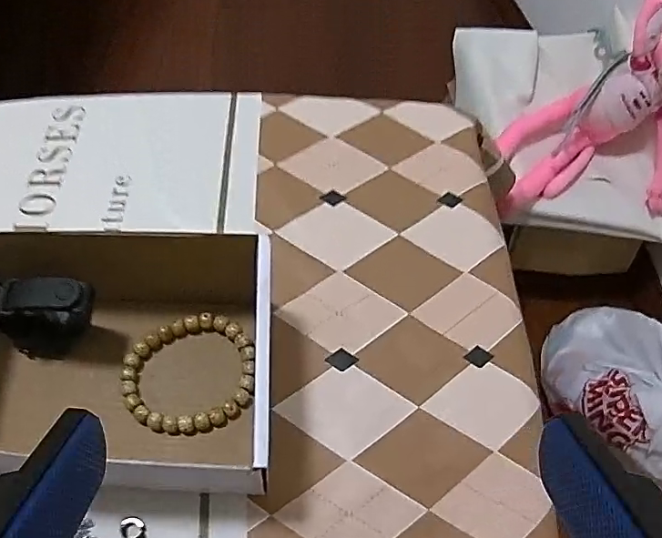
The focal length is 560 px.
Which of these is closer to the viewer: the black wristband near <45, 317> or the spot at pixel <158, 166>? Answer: The black wristband near <45, 317>, it seems.
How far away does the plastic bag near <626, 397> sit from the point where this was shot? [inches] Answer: Around 23.4 in.
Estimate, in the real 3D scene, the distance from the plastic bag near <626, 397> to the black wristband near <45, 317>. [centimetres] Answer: About 61.3 cm, straight-line.
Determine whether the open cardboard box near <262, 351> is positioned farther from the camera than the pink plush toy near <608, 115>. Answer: No.
